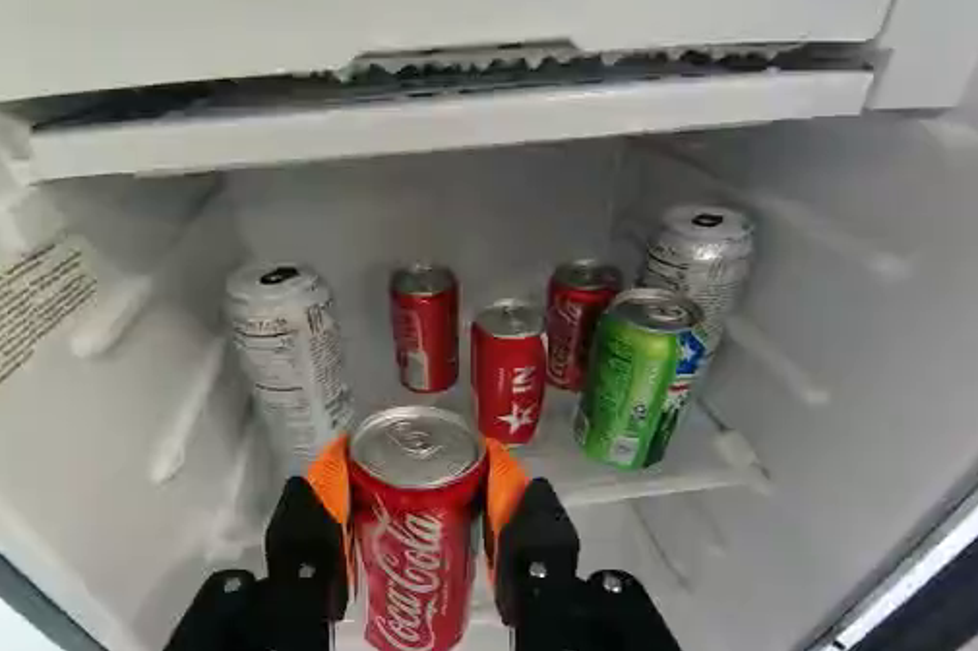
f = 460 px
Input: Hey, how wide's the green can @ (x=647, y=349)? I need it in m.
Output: 0.065
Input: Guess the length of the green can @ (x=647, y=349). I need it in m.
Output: 0.126
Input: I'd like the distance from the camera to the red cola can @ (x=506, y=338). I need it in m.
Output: 0.310
